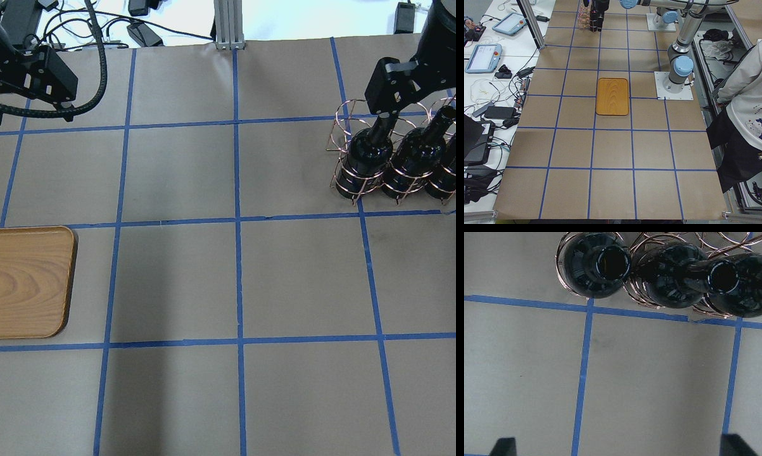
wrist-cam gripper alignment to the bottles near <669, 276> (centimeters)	6.5 to the right, then 8.1 up
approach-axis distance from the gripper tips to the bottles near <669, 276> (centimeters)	18.5
